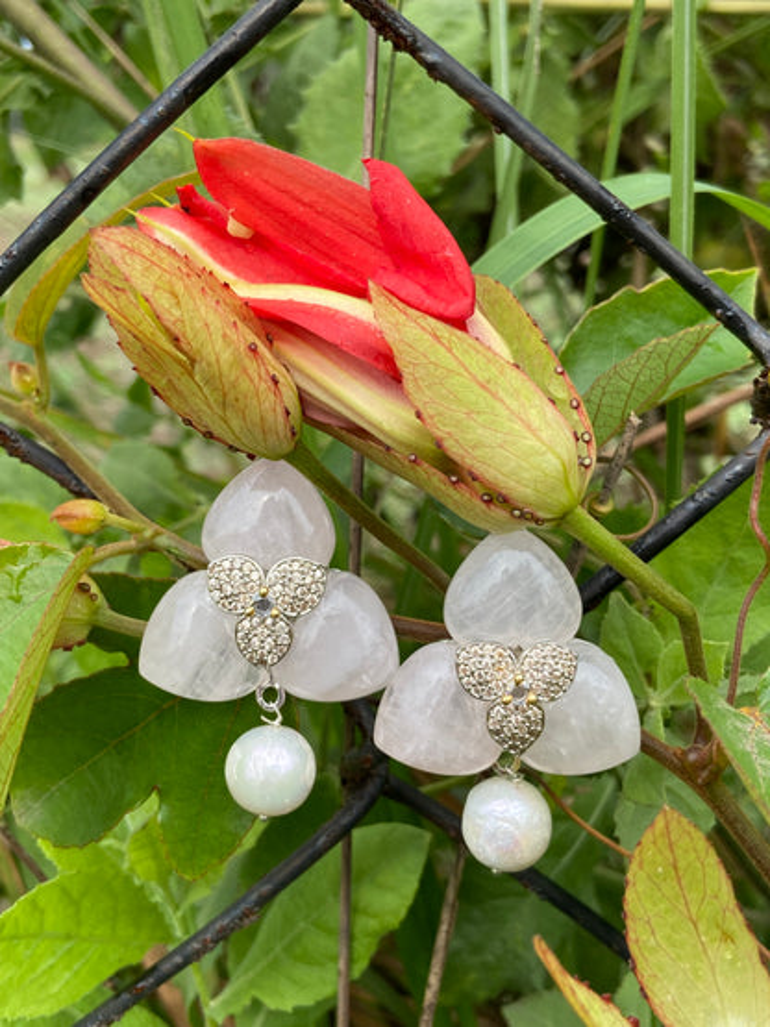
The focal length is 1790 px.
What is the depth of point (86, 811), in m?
0.265
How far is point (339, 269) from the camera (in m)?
0.223
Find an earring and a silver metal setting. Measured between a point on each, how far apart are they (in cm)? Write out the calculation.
Earring: at (269, 628), depth ≈ 23.0 cm
Silver metal setting: at (515, 687), depth ≈ 22.8 cm
Gap in the image plane ≈ 3.2 cm
Depth gap = 23.0 − 22.8 = 0.2 cm
Straight-line distance = √(gap in the image plane² + depth gap²) = √(3.2² + 0.2²) = 3.2 cm
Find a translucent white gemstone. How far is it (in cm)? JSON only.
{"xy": [513, 594], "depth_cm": 22.9}
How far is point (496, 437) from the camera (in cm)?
21.2
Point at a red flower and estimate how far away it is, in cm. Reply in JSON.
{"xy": [343, 332], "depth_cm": 21.7}
